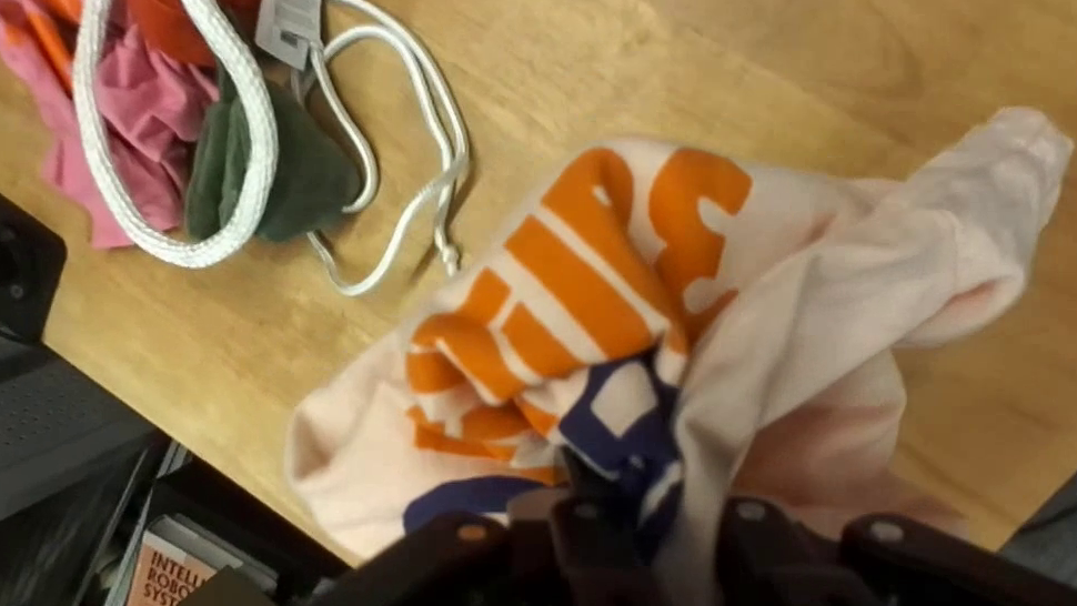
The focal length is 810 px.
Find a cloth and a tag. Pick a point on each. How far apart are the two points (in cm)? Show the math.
Cloth: pixel (153, 91), depth ≈ 44.6 cm
Tag: pixel (287, 27), depth ≈ 42.8 cm
Gap across the image ≈ 8.2 cm
Depth gap = 44.6 - 42.8 = 1.8 cm
Distance = sqrt(gap across the image^2 + depth gap^2) = sqrt(8.2^2 + 1.8^2) = 8.4 cm
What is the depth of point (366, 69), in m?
0.449
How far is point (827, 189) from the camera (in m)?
0.154
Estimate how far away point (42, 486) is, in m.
1.282
